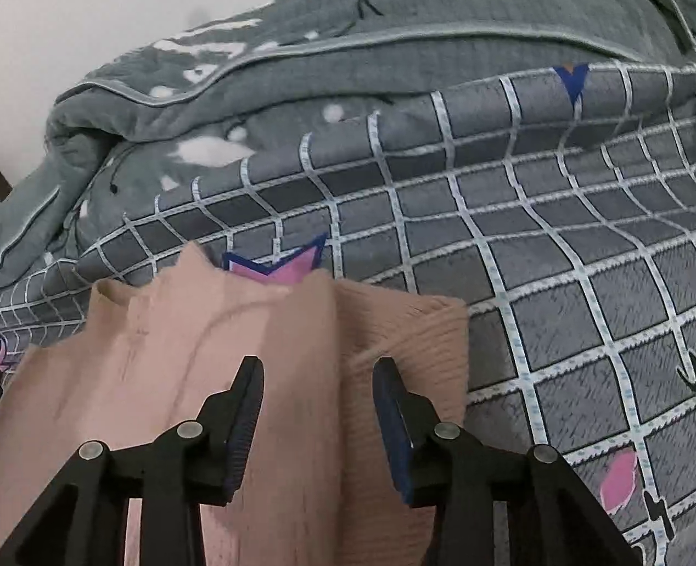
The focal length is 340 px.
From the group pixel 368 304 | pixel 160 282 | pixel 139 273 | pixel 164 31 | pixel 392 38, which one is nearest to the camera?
pixel 368 304

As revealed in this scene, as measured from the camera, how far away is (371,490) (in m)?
0.106

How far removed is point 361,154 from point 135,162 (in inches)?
8.25

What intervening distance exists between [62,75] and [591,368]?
98.6cm

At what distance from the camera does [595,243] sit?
0.143 metres

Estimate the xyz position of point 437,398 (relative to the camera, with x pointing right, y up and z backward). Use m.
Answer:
(0.034, -0.043, -0.121)

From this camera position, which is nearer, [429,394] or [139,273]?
[429,394]

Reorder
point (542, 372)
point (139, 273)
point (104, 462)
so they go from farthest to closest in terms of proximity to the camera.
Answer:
1. point (139, 273)
2. point (542, 372)
3. point (104, 462)

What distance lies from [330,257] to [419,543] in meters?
0.164

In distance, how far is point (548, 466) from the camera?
65 millimetres

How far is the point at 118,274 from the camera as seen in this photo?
0.265m

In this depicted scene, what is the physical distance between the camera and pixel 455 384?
4.77 inches

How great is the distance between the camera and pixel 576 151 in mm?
186

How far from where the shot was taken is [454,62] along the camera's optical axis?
17.4cm

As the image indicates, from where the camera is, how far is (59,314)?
28.4cm

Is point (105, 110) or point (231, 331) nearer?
point (231, 331)

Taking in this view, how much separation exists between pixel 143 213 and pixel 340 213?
6.30 inches

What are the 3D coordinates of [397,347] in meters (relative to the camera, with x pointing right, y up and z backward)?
(0.021, -0.027, -0.140)

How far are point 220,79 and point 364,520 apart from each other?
29.9 centimetres

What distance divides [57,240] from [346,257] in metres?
0.353

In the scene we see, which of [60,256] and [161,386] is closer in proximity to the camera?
[161,386]

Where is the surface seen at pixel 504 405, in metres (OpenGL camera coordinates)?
(0.063, -0.048, -0.118)

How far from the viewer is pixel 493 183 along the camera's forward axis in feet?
0.668
